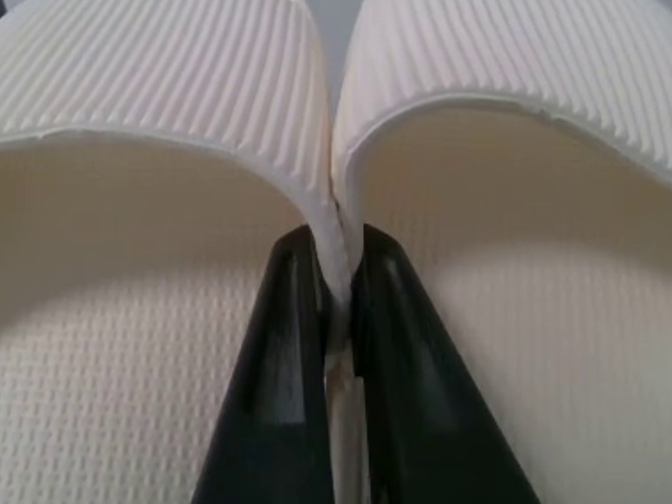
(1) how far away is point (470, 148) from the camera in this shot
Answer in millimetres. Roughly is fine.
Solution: 134 millimetres
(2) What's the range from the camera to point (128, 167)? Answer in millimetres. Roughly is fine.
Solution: 137 millimetres
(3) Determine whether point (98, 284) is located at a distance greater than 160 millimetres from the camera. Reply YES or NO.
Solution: NO
